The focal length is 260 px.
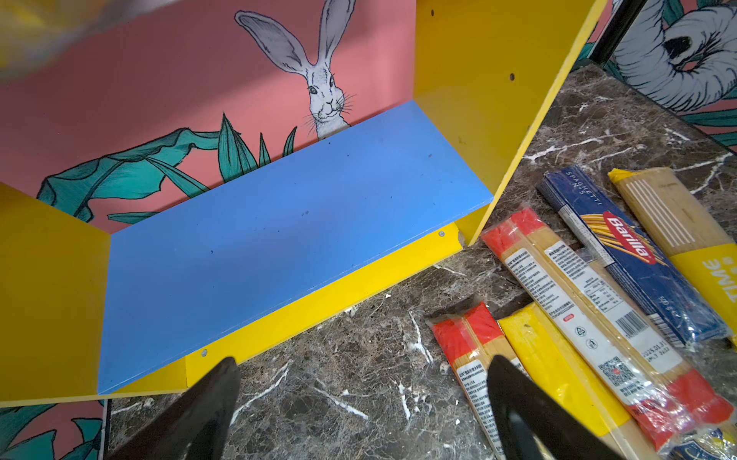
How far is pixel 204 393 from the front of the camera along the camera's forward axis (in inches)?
2.95

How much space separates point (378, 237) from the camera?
0.313 m

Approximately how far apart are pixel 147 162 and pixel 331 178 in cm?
30.3

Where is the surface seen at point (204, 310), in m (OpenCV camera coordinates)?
(-0.184, 0.097, 0.302)

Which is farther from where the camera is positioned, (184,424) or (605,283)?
(605,283)

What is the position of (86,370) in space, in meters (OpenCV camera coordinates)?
(-0.293, 0.149, 0.276)

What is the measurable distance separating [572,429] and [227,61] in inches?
17.92

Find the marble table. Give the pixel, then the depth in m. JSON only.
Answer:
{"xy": [319, 398], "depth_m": 0.370}

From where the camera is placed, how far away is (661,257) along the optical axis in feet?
1.158

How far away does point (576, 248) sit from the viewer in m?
0.411

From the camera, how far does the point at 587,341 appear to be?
317mm

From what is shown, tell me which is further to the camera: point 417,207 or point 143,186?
point 143,186

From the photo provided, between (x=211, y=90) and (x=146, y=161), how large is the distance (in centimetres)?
15.5

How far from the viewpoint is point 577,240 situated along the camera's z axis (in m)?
0.418

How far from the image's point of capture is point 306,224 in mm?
335

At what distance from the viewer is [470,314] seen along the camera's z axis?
1.196ft

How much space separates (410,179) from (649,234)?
39.4cm

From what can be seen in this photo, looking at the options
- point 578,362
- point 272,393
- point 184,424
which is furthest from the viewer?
point 272,393
